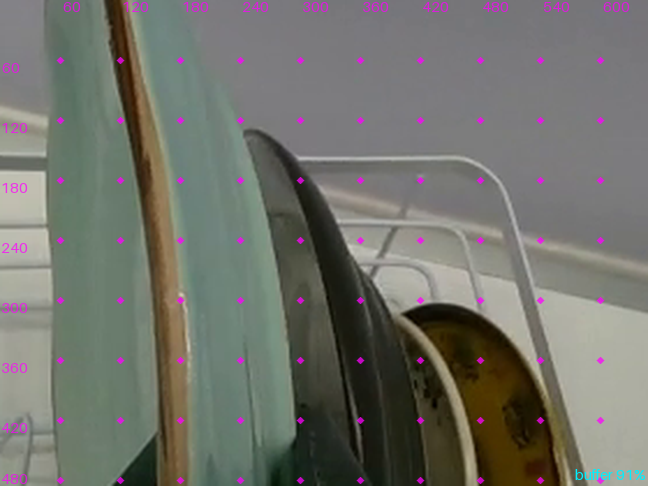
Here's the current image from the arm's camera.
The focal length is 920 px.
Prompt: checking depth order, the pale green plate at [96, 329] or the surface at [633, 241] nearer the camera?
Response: The pale green plate at [96, 329]

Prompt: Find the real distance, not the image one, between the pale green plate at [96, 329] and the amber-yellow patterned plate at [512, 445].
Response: 17.0 centimetres

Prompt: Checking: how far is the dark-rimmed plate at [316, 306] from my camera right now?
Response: 22.2 centimetres

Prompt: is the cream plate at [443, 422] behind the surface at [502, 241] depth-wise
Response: No

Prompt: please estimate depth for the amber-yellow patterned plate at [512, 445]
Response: 32.8 centimetres

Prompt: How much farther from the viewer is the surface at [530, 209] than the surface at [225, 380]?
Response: 40.9 centimetres

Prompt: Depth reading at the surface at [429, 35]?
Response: 42.2 centimetres

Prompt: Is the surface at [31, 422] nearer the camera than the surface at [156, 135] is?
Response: No

